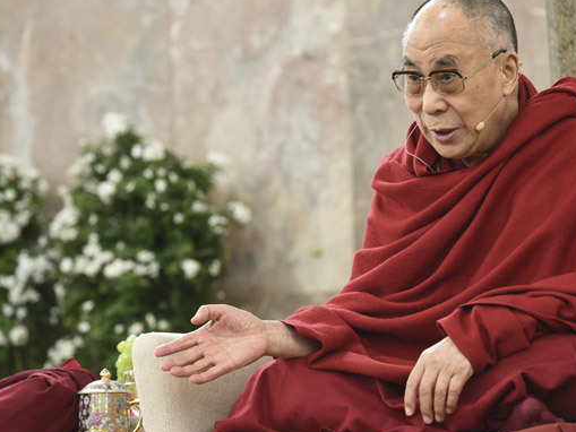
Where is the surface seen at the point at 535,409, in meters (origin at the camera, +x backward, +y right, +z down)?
(-1.73, 0.45, 0.35)

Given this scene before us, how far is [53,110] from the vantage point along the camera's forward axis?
595 cm

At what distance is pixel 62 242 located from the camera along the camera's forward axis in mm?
5381

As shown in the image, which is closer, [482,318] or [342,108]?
[482,318]

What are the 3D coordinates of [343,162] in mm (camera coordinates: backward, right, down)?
(-5179, 300, -291)

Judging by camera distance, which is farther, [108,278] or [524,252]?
[108,278]

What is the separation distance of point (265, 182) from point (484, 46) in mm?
3169

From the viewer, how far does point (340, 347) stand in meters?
2.15

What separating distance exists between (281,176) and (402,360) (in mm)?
3301

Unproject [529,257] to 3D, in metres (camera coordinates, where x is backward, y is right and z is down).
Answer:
(-2.12, 0.54, 0.09)

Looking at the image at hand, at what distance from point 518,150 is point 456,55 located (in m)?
0.28

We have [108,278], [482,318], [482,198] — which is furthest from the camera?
[108,278]

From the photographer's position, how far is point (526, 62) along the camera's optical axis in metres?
4.52

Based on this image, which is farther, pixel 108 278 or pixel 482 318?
pixel 108 278

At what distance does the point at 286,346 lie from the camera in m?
2.15

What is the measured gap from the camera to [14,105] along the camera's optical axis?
602 cm

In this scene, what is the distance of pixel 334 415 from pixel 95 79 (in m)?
4.33

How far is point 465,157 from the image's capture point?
2466mm

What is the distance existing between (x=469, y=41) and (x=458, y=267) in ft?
1.84

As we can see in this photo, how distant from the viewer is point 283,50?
5.42 metres

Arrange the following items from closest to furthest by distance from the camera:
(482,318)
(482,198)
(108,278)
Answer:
(482,318) → (482,198) → (108,278)

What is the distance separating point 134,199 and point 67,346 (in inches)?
36.1

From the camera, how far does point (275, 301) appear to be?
5389 millimetres
